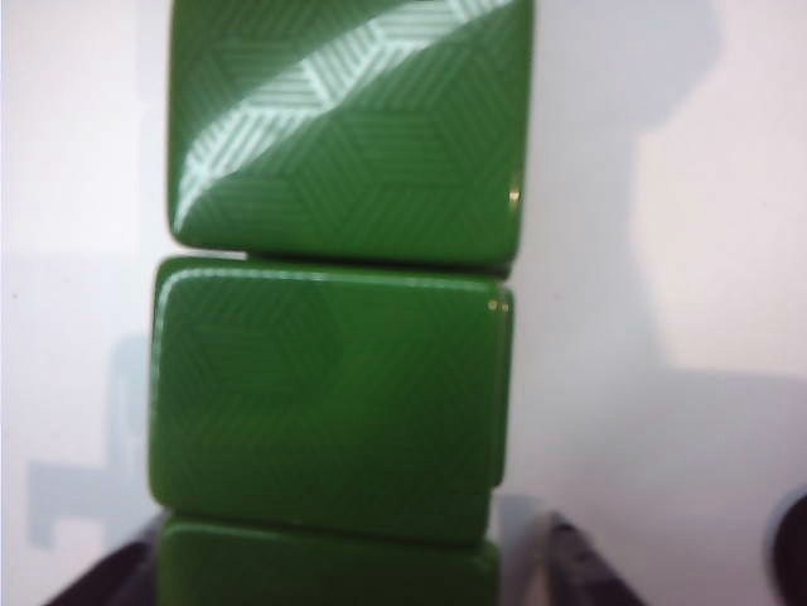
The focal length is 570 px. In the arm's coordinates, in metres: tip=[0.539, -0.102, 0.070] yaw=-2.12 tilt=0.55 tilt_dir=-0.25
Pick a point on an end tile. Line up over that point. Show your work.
End tile: at (329, 572)
Going straight down, the gripper lands at: (358, 534)
Error right in the image ≈ 0.003 m
Error up in the image ≈ 0.005 m, ignoring height (the point only appears below the landing spot because of the viewpoint)
Image right, in the arm's axes = (cos(yaw), sin(yaw)) = (cos(-2.12), sin(-2.12)) = (-0.522, -0.853)
Image up, in the arm's axes = (-sin(yaw), cos(yaw)) = (0.853, -0.522)
Move = error right · image right + error up · image up = 0.003 · (-0.522, -0.853) + 0.005 · (0.853, -0.522) = (0.003, -0.005) m
Goal = tip + move = (0.539, -0.102) + (0.003, -0.005) = (0.542, -0.107) m
Length of the move = √(0.003² + (-0.005)²) = 0.006 m
Already lined up (within 0.02 m)? 0.006 < 0.02, so yes
